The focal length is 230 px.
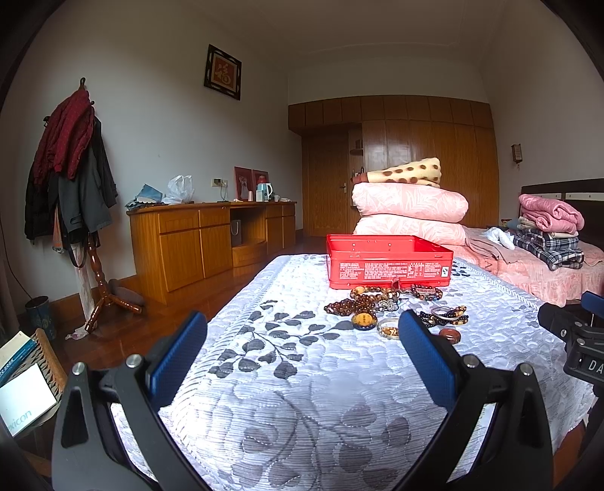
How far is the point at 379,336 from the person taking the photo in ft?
0.807

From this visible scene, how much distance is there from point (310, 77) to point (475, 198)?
3551 mm

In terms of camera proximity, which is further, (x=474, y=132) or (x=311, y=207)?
(x=311, y=207)

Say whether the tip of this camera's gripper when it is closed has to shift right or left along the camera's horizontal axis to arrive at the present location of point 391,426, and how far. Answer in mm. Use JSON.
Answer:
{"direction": "right", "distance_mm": 62}

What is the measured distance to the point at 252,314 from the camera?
0.989 feet

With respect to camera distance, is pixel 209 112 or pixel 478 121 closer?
pixel 209 112

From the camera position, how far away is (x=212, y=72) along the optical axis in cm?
198.7

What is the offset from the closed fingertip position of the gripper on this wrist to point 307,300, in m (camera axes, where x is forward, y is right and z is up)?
(0.224, 0.006, -0.046)

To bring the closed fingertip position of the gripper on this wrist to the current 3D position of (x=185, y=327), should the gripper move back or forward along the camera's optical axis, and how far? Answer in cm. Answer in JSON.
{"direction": "back", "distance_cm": 4.6}

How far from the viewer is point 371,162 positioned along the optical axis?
11.170 ft

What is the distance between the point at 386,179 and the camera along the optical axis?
118.3 centimetres

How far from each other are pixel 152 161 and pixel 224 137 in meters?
1.063

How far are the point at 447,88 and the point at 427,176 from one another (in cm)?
318.3

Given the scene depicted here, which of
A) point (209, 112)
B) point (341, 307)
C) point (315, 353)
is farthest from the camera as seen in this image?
point (209, 112)

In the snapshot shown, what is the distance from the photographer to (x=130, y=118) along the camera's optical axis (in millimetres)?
1278

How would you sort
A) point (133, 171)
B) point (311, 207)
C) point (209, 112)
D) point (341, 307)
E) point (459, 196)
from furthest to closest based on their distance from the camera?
point (311, 207) → point (209, 112) → point (133, 171) → point (459, 196) → point (341, 307)

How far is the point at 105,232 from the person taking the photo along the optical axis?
4.162ft

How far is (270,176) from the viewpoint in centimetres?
342.8

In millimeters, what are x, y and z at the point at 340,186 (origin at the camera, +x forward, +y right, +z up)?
(4123, 672, 1131)

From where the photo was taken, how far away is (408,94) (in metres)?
2.907

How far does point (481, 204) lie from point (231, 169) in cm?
366.4

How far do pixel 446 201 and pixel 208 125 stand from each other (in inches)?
94.00

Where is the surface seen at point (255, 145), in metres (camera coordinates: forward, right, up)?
(2.993, -0.676, 1.432)

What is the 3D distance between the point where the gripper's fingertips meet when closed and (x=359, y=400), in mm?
96

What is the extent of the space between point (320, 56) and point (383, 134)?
6.206 ft

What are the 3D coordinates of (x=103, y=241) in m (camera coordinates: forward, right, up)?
(1.258, -1.498, 0.053)
